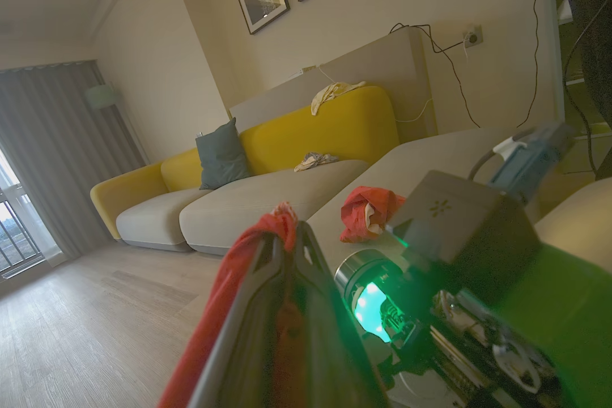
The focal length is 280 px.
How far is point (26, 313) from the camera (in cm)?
186.9
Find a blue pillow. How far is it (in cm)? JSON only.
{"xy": [224, 163], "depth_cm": 191.2}
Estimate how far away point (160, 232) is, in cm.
191.1
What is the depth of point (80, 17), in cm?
273.6
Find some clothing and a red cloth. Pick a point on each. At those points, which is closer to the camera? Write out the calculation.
Clothing: at (337, 88), depth ≈ 151.3 cm
Red cloth: at (373, 196), depth ≈ 54.5 cm
Depths: 54.5 < 151.3
Closer: red cloth
